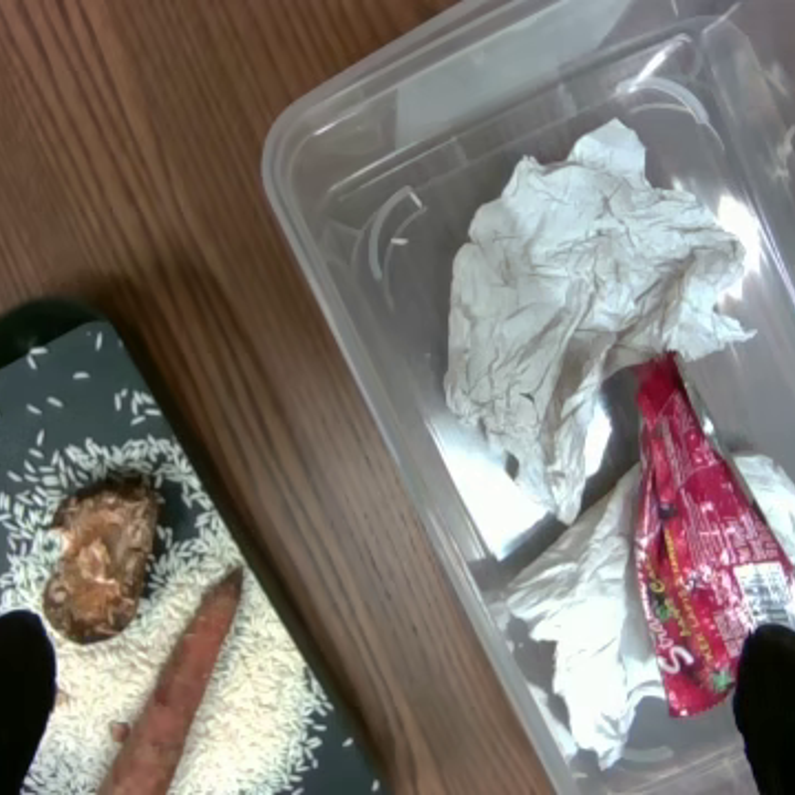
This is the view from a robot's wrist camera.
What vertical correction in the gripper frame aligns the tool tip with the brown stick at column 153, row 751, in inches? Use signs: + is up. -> -7.1
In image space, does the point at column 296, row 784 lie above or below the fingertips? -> below
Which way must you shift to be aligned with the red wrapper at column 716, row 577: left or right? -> right
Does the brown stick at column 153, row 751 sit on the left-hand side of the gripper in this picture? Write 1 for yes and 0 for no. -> 1
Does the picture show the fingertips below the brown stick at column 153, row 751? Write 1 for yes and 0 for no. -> 0
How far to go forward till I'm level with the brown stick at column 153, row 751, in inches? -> 4.9
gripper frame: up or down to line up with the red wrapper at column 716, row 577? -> down
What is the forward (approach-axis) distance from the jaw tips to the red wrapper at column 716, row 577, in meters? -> 0.145
